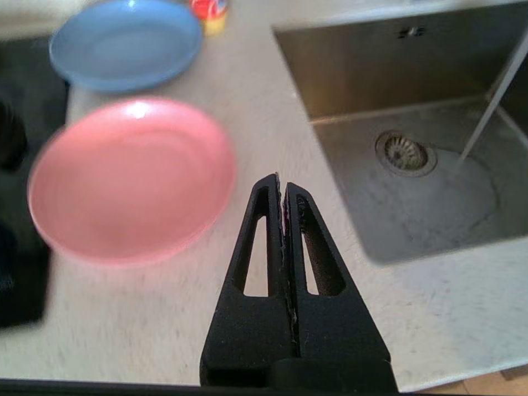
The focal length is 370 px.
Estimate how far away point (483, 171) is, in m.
0.68
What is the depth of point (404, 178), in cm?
66.4
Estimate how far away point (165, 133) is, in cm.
41.5
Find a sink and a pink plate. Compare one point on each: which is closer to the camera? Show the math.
Sink: at (448, 216), depth ≈ 61.8 cm
Pink plate: at (131, 177), depth ≈ 38.7 cm
Compare the depths: 38.7 < 61.8
Closer to the camera: pink plate
